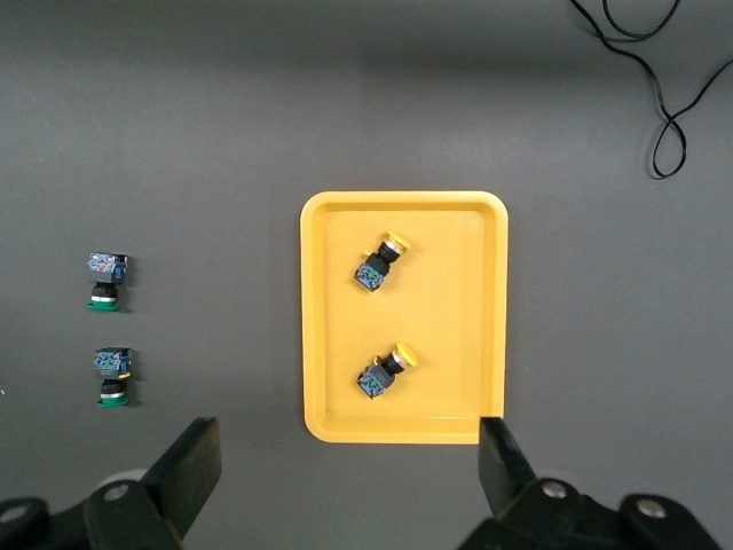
Query: Locate a yellow tray with one point.
Result: (458, 309)
Query: What is the distance between the camera and the spot at pixel (562, 464)?
Result: 61.6 cm
Query: How far off is the spot at pixel (221, 334) from the spot at pixel (568, 322)?
Result: 47.8 cm
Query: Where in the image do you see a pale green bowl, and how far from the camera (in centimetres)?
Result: This image doesn't seem to have a pale green bowl in it.
